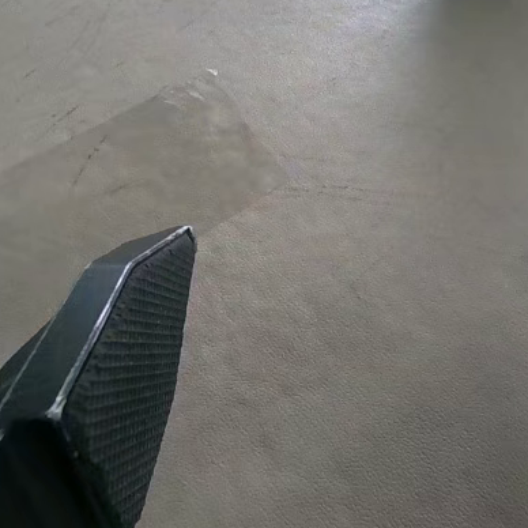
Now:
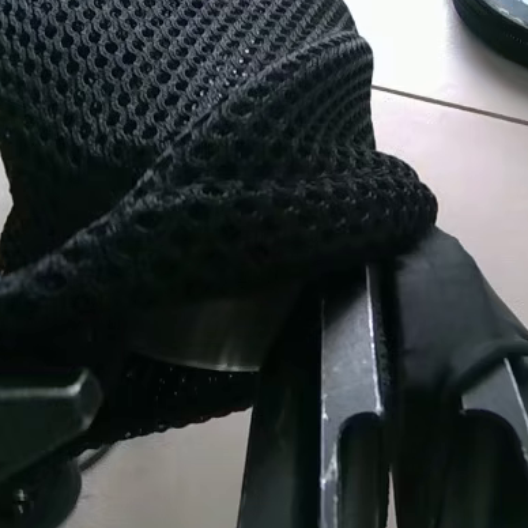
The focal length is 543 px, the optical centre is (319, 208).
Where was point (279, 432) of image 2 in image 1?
on the gripper
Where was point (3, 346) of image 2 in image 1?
on the gripper
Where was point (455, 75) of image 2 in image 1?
out of view
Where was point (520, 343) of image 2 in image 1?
on the gripper
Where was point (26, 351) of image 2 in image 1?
on the gripper
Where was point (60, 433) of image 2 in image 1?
on the gripper
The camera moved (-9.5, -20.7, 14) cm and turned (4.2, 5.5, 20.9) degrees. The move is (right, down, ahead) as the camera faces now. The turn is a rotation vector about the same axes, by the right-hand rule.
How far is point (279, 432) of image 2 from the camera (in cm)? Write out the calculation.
In image 1: it moves with the camera, so can't triangulate
Depth by eye ≈ 5.6 cm
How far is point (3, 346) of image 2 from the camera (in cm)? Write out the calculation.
In image 1: it moves with the camera, so can't triangulate
Depth by eye ≈ 5.5 cm
